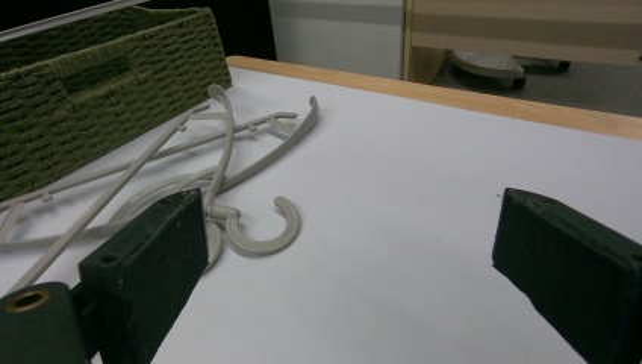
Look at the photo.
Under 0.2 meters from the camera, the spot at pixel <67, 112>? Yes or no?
No
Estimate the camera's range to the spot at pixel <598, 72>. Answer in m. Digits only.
1.700
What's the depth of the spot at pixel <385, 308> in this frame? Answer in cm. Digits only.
22.2
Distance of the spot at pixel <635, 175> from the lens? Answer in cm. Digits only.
29.1
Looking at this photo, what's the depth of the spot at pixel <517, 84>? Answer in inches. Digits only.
66.5
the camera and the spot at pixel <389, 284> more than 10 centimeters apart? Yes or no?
Yes
